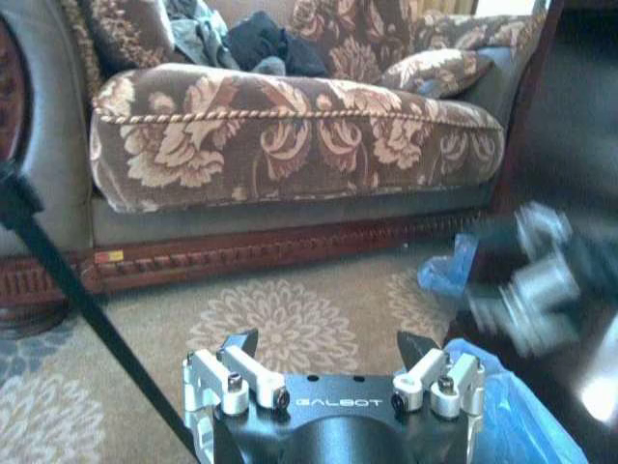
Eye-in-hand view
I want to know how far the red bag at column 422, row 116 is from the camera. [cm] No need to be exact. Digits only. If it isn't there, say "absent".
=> absent
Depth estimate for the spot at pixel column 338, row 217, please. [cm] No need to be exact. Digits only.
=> 100
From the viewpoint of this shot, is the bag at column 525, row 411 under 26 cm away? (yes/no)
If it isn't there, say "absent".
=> no
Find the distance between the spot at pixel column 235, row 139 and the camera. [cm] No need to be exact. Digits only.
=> 71
